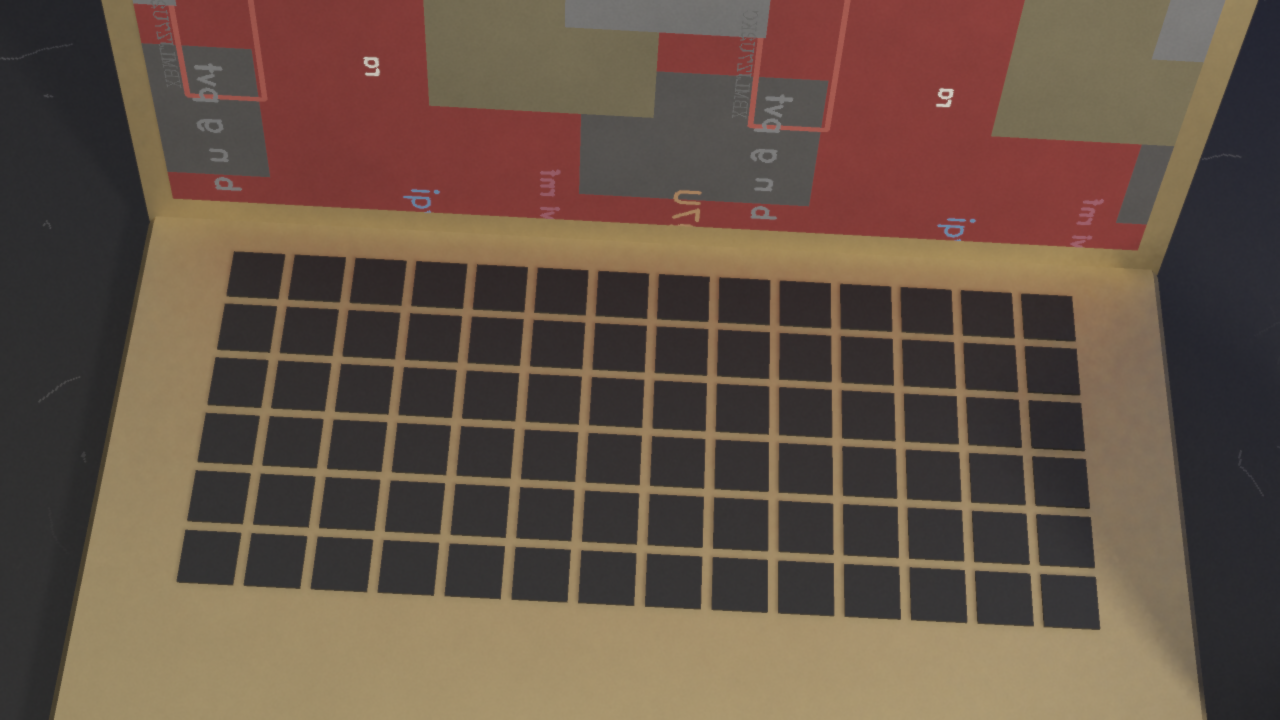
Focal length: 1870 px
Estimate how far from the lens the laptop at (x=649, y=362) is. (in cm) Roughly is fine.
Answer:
57cm
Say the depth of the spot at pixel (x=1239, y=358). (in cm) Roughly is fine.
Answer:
59cm
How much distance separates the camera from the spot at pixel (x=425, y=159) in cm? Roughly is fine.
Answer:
57cm
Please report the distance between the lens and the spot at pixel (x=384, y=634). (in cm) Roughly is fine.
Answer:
53cm
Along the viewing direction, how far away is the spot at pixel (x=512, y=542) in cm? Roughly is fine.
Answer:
54cm
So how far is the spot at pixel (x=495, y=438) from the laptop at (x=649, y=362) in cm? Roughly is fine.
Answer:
5cm
